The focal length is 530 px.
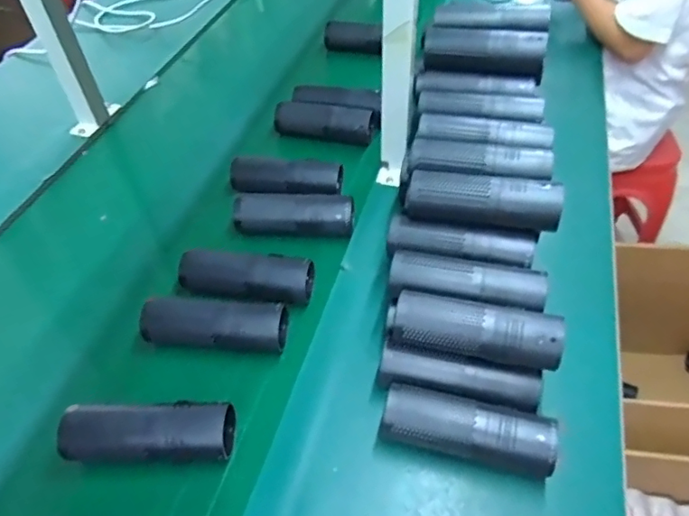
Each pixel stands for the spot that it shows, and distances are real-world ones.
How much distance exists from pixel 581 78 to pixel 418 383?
70.5 cm

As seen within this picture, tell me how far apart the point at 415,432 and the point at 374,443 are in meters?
0.058

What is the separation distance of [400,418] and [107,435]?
287 millimetres

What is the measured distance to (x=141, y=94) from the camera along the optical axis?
1035mm

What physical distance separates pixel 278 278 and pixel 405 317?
182mm

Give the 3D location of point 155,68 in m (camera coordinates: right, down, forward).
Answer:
(-0.377, -0.380, 1.060)

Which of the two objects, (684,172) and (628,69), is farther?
(684,172)

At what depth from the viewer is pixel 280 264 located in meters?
0.637

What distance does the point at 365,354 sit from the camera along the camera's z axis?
2.026 ft

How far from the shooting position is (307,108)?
882mm

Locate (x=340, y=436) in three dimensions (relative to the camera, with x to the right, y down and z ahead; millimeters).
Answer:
(-4, 187, 551)

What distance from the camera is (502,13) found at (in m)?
0.738

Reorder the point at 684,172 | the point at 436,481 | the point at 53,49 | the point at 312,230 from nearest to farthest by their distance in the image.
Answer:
the point at 436,481 < the point at 312,230 < the point at 53,49 < the point at 684,172

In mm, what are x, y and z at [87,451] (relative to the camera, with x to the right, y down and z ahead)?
(-254, 191, 524)

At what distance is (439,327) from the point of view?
0.514m

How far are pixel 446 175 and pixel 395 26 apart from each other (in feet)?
0.685

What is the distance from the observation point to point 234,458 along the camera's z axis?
1.818 feet

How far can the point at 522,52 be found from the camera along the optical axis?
693 mm

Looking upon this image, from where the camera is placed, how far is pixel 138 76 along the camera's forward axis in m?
1.034

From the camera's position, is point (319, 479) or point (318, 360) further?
point (318, 360)

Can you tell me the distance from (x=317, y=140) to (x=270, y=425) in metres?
0.503

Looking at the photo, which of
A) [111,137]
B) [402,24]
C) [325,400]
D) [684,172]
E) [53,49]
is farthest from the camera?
[684,172]
